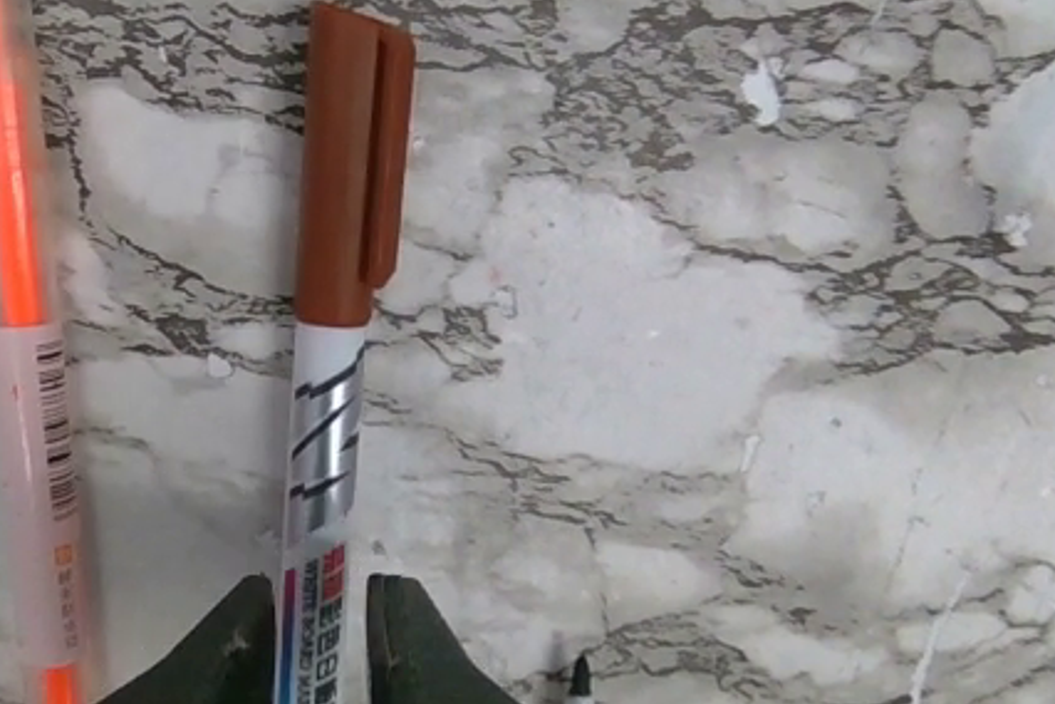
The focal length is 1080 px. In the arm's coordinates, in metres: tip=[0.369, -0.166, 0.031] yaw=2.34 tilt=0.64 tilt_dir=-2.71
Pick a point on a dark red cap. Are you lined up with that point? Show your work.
Dark red cap: at (357, 154)
Where the gripper would land if it went straight down: (309, 576)
Offset right in the picture ≈ 0.006 m
Offset up in the picture ≈ 0.060 m
Picture right, in the arm's axes = (cos(yaw), sin(yaw)) = (cos(2.34), sin(2.34)) = (-0.696, 0.718)
Picture up, in the arm's axes = (-sin(yaw), cos(yaw)) = (-0.718, -0.696)
Move = offset right · picture right + offset up · picture up = 0.006 · (-0.696, 0.718) + 0.060 · (-0.718, -0.696) = (-0.047, -0.037) m
New position = tip + move = (0.369, -0.166) + (-0.047, -0.037) = (0.322, -0.203) m
Length of the move = √((-0.047)² + (-0.037)²) = 0.060 m
Lined up (within 0.02 m)? 0.060 ≥ 0.02, so no
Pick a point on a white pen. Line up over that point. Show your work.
White pen: at (328, 474)
Where the gripper would land if it went straight down: (309, 576)
Offset right in the picture ≈ 0.003 m
Offset up in the picture ≈ 0.016 m
Picture right, in the arm's axes = (cos(yaw), sin(yaw)) = (cos(2.34), sin(2.34)) = (-0.696, 0.718)
Picture up, in the arm's axes = (-sin(yaw), cos(yaw)) = (-0.718, -0.696)
Move = offset right · picture right + offset up · picture up = 0.003 · (-0.696, 0.718) + 0.016 · (-0.718, -0.696) = (-0.014, -0.009) m
New position = tip + move = (0.369, -0.166) + (-0.014, -0.009) = (0.355, -0.175) m
Length of the move = √((-0.014)² + (-0.009)²) = 0.017 m
Already lined up (within 0.02 m)? 0.017 < 0.02, so yes
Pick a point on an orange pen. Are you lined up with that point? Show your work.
Orange pen: at (16, 278)
Where the gripper would land if it went straight down: (309, 576)
Offset right in the picture ≈ -0.037 m
Offset up in the picture ≈ 0.043 m
Picture right, in the arm's axes = (cos(yaw), sin(yaw)) = (cos(2.34), sin(2.34)) = (-0.696, 0.718)
Picture up, in the arm's axes = (-sin(yaw), cos(yaw)) = (-0.718, -0.696)
Move = offset right · picture right + offset up · picture up = -0.037 · (-0.696, 0.718) + 0.043 · (-0.718, -0.696) = (-0.005, -0.056) m
New position = tip + move = (0.369, -0.166) + (-0.005, -0.056) = (0.364, -0.222) m
Length of the move = √((-0.005)² + (-0.056)²) = 0.056 m
Lined up (within 0.02 m)? 0.056 ≥ 0.02, so no
